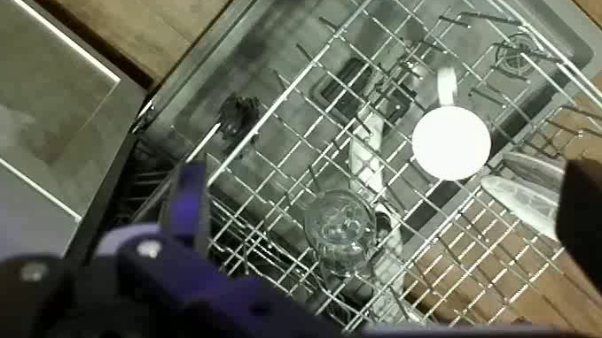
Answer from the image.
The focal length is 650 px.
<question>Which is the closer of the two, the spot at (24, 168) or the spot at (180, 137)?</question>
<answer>the spot at (24, 168)</answer>
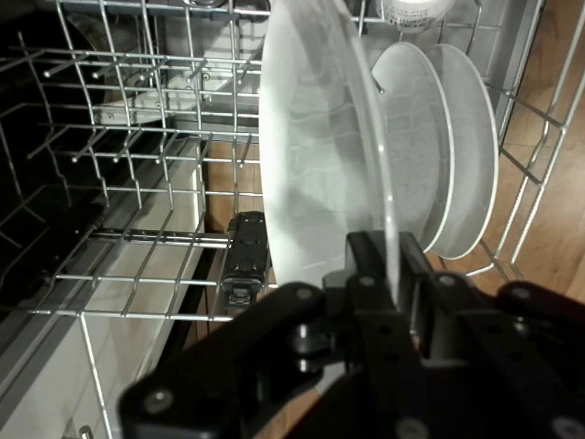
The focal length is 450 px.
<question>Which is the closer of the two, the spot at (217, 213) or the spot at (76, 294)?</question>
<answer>the spot at (76, 294)</answer>
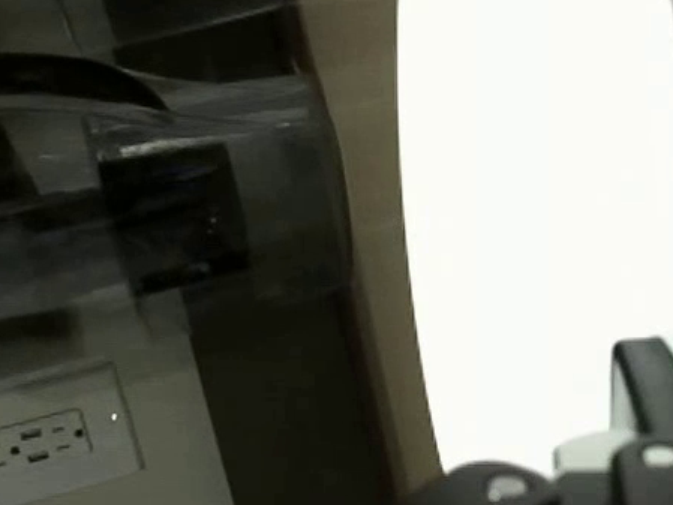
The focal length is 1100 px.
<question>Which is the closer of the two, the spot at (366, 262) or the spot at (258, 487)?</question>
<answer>the spot at (366, 262)</answer>
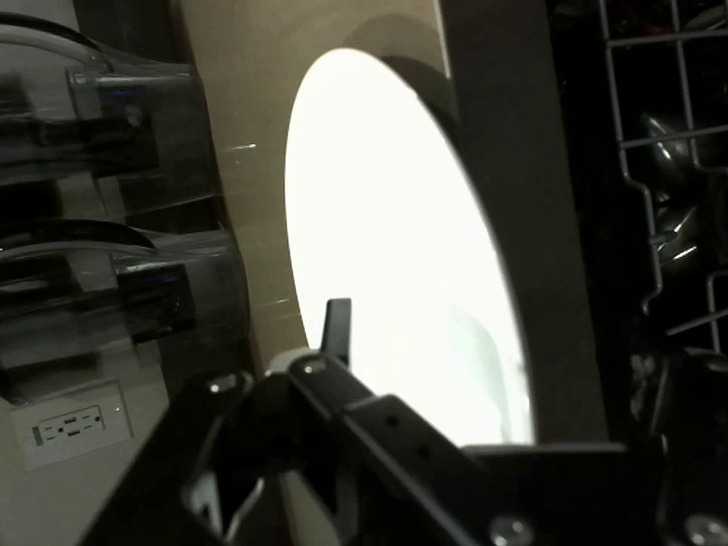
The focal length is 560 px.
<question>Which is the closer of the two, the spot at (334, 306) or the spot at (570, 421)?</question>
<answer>the spot at (334, 306)</answer>
